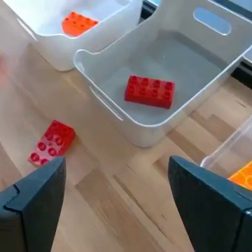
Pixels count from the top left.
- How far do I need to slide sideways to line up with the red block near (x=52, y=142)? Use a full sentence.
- Compared with the fingertips, the red block near (x=52, y=142) sits off to the side by 7.0 cm left.
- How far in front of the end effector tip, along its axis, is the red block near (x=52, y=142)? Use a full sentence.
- The red block near (x=52, y=142) lies ahead of the gripper tips, along the gripper axis, by 17.1 cm.
